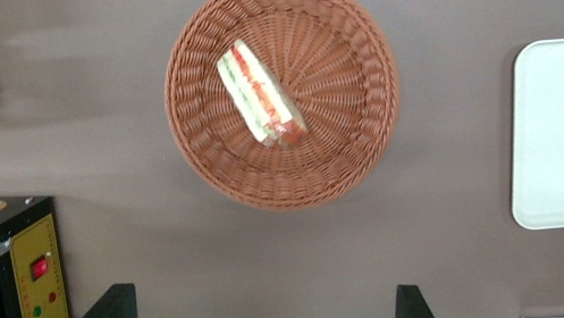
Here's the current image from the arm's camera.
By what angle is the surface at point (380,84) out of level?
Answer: 64 degrees
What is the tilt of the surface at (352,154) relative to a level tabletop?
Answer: 55 degrees
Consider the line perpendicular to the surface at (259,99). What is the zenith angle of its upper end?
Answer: 38 degrees
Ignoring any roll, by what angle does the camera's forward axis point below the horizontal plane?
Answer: 76 degrees
